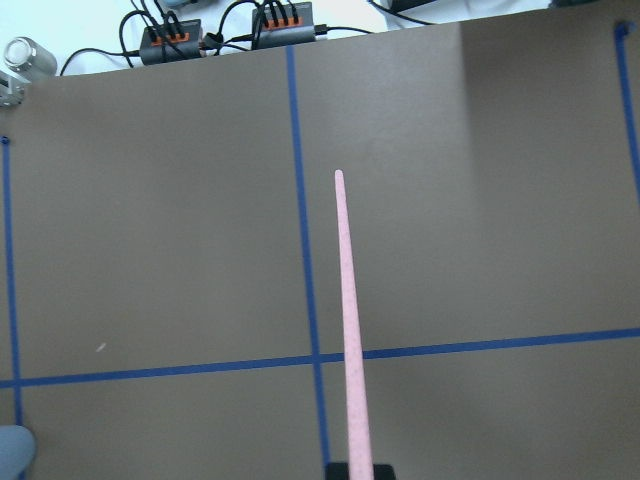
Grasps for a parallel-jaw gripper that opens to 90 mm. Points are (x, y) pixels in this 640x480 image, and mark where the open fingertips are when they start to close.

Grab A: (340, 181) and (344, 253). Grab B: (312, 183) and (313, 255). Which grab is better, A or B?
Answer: A

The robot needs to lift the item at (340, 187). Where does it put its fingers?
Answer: [[328, 203], [355, 199]]

